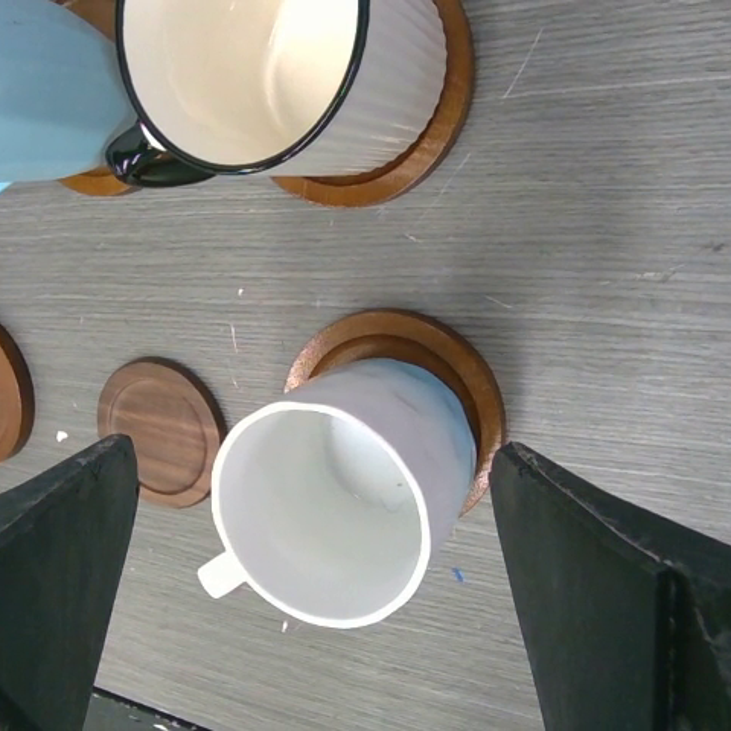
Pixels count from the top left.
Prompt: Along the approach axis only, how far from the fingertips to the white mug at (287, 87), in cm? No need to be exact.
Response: about 20 cm

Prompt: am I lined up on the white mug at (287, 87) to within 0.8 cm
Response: no

